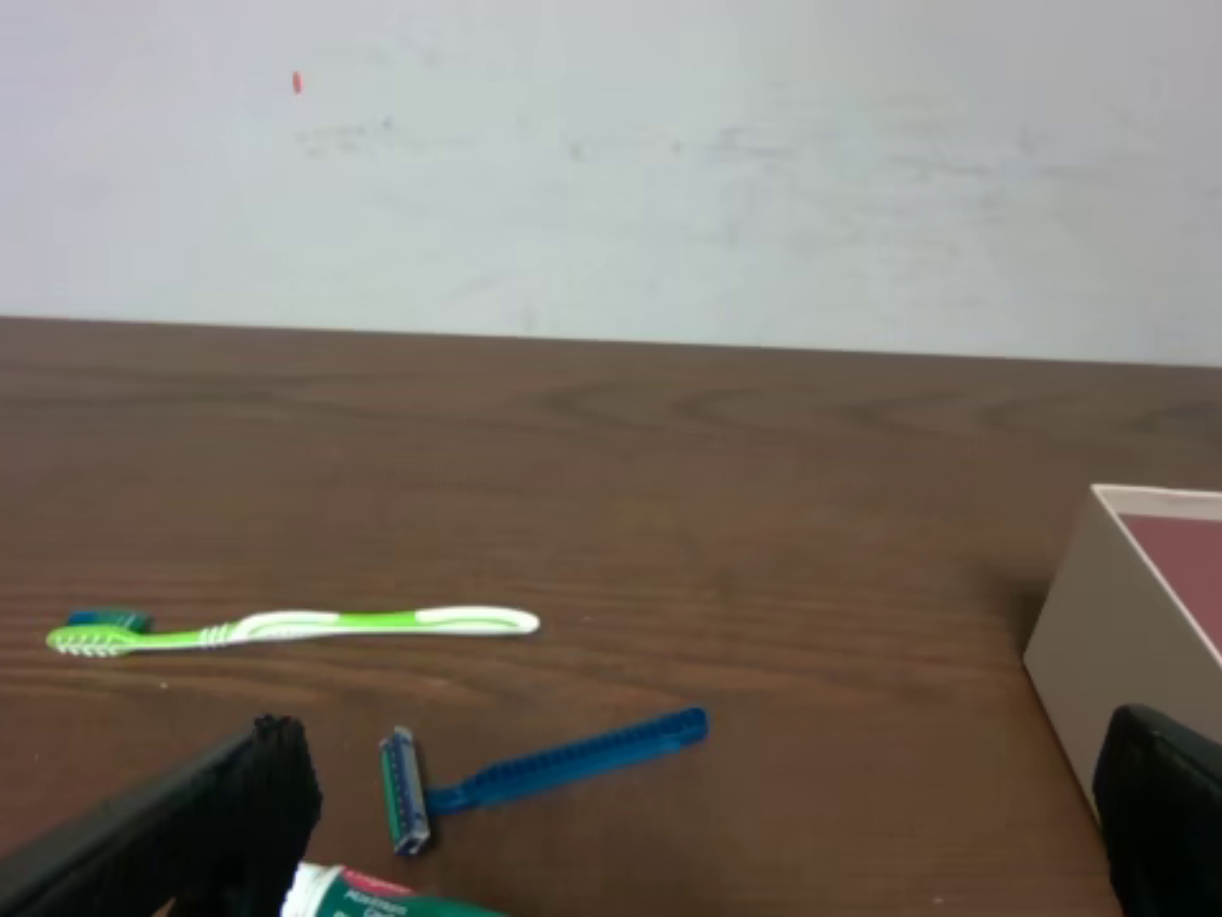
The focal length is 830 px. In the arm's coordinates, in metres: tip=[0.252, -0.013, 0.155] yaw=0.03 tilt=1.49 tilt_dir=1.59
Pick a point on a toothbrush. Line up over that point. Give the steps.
Toothbrush: pixel (110, 635)
Where the gripper would land: below the picture
Error right in the picture: about -0.215 m
Error up in the picture: about 0.181 m
Picture right, in the arm's axes = (cos(yaw), sin(yaw)) = (cos(0.03), sin(0.03)) = (1.000, 0.030)
Picture up, in the arm's axes = (-sin(yaw), cos(yaw)) = (-0.030, 1.000)
Move = error right * picture right + error up * picture up = -0.215 * (1.000, 0.030) + 0.181 * (-0.030, 1.000) = (-0.220, 0.175) m
New position = tip + move = (0.252, -0.013) + (-0.220, 0.175) = (0.032, 0.162) m
Distance to move = sqrt((-0.220)^2 + 0.175^2) = 0.281 m
Lined up already (within 0.02 m)? 0.281 >= 0.02, so no
